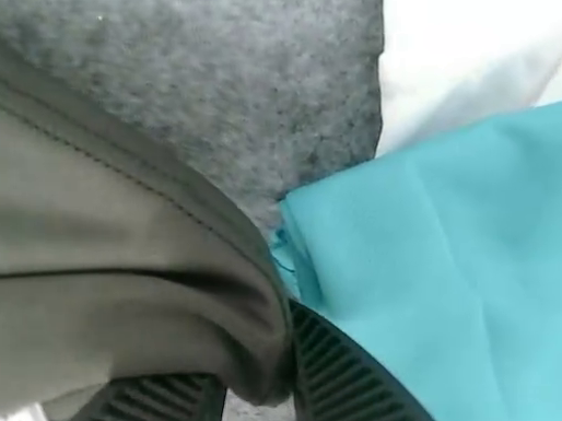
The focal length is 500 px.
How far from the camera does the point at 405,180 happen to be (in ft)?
0.44

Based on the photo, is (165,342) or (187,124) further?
(187,124)

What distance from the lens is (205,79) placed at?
0.497ft

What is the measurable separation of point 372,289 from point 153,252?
0.06m

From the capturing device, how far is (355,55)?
0.15 m

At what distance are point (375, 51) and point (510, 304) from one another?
0.08m

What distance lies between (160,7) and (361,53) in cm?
6.0

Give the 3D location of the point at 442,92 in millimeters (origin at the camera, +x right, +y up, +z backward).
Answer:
(46, 34, -143)

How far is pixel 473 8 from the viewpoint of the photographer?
0.14 meters

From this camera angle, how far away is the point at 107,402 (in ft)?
0.29

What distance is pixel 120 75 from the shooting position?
0.499 ft

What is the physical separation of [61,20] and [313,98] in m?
0.08

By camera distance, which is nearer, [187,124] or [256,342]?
[256,342]

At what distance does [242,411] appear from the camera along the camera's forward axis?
0.19 meters

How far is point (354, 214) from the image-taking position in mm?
135

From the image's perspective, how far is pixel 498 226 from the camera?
0.14 metres

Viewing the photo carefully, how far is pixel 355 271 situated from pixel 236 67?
7.0 centimetres

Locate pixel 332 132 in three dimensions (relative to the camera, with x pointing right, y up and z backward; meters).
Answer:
(0.016, 0.024, -0.155)

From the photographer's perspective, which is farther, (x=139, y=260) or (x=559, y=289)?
(x=559, y=289)

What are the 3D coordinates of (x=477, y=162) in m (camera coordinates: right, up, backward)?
(0.054, 0.013, -0.137)

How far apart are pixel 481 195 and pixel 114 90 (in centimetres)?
11.3
